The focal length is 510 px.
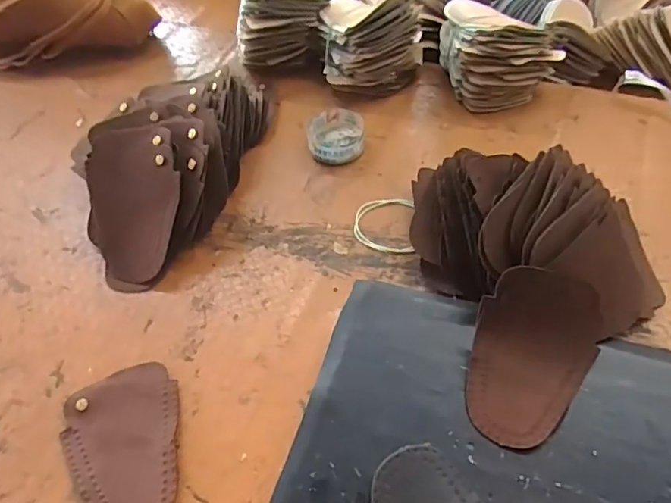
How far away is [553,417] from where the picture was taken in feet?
1.177

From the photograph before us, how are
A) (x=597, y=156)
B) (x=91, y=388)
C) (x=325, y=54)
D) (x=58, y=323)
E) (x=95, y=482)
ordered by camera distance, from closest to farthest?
(x=95, y=482)
(x=91, y=388)
(x=58, y=323)
(x=597, y=156)
(x=325, y=54)

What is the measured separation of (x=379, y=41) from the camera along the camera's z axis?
1.964 feet

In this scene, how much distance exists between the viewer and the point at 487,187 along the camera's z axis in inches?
16.94

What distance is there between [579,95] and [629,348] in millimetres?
358

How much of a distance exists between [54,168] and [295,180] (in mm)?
271

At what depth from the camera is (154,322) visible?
0.458 meters

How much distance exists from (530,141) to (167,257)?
16.29 inches

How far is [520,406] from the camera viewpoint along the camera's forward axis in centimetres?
36.4

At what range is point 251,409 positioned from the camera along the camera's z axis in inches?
15.81

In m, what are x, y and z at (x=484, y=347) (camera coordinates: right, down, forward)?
(0.113, 0.073, 0.386)

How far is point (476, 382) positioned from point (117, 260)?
0.340 metres

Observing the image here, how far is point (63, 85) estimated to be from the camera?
0.689m

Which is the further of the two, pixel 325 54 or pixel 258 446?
pixel 325 54

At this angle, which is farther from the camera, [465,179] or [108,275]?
[108,275]

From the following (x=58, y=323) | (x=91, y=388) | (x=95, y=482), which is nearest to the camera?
(x=95, y=482)

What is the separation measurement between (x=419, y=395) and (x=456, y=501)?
0.251 feet

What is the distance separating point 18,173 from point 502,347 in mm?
547

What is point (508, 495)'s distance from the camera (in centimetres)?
33.4

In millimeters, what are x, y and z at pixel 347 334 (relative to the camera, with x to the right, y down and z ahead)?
(10, 68, 421)

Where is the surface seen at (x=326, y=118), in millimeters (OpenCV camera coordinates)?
(-10, -154, 594)

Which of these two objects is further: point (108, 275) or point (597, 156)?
point (597, 156)

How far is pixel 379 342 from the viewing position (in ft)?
1.354
